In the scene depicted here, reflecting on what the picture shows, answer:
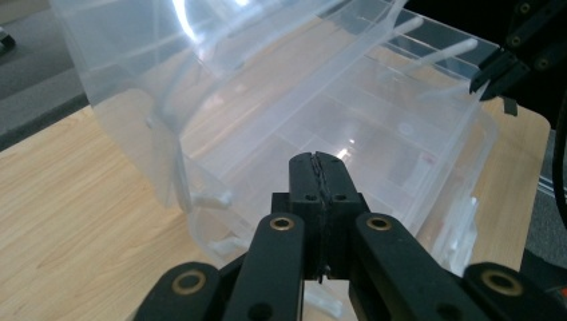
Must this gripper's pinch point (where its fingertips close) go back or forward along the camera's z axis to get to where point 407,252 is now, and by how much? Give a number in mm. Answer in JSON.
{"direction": "back", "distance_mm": 52}

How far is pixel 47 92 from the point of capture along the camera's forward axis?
122.3cm

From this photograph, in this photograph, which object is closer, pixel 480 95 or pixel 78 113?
pixel 480 95

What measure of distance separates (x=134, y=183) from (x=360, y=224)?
1.180 ft

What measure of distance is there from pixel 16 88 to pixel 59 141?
120.6 centimetres

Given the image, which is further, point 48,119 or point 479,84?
point 48,119

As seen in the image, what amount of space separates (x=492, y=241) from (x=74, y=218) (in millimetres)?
497

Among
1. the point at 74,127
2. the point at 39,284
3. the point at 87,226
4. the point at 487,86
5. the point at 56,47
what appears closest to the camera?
the point at 487,86

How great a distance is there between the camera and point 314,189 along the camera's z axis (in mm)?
89

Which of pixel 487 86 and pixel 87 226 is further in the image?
pixel 87 226

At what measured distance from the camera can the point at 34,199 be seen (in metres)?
0.342

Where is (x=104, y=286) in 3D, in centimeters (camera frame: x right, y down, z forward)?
(-18.1, 12.8, 29.2)

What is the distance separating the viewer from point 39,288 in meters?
0.287

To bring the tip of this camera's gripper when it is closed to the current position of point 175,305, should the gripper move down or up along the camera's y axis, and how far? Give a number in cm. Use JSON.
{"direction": "down", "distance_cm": 1.8}

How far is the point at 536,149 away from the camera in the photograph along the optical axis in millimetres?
448

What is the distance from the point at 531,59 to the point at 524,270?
0.978ft

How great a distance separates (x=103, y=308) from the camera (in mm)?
280

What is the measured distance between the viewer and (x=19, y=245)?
1.017 feet

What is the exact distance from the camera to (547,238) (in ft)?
3.517

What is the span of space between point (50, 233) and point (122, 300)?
12.0cm

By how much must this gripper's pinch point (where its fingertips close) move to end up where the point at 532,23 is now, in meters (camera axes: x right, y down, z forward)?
(0.180, -0.112, 0.106)

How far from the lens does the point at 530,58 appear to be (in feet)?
0.765

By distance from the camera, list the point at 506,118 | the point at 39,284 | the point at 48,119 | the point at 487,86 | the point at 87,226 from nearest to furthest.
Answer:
the point at 487,86 < the point at 39,284 < the point at 87,226 < the point at 506,118 < the point at 48,119

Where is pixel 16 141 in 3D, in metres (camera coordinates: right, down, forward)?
(-1.002, -0.074, 1.081)

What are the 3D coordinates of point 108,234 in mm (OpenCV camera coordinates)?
(-196, 83, 324)

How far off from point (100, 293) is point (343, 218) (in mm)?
310

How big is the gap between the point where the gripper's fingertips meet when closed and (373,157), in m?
0.313
